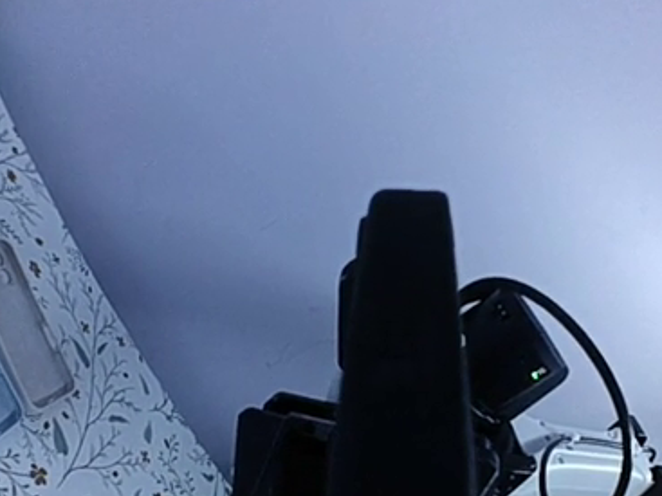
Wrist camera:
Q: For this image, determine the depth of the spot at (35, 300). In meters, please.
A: 0.499m
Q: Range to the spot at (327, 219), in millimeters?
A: 681mm
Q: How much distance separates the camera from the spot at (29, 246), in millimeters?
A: 548mm
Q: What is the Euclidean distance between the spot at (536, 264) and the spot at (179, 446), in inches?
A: 18.0in
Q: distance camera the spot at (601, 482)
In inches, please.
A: 16.8in
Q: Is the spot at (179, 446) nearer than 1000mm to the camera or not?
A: yes
